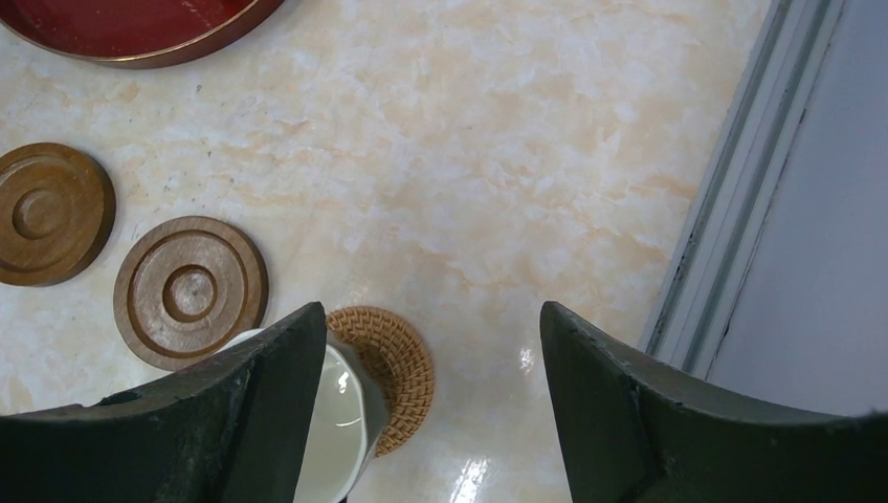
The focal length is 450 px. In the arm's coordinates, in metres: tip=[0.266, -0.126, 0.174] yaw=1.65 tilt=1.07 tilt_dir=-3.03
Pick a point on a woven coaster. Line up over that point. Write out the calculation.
Woven coaster: pixel (397, 368)
Where the gripper would land: (449, 331)
Offset right in the image ≈ -0.035 m
Offset up in the image ≈ -0.025 m
Image right, in the arm's axes = (cos(yaw), sin(yaw)) = (cos(1.65), sin(1.65)) = (-0.079, 0.997)
Image up, in the arm's axes = (-sin(yaw), cos(yaw)) = (-0.997, -0.079)
Move = offset right × image right + offset up × image up = -0.035 × (-0.079, 0.997) + (-0.025) × (-0.997, -0.079) = (0.028, -0.033) m
New position = tip + move = (0.266, -0.126) + (0.028, -0.033) = (0.294, -0.159) m
Distance to move = √(0.028² + (-0.033)²) = 0.043 m
Already lined up (within 0.02 m)? 0.043 ≥ 0.02, so no
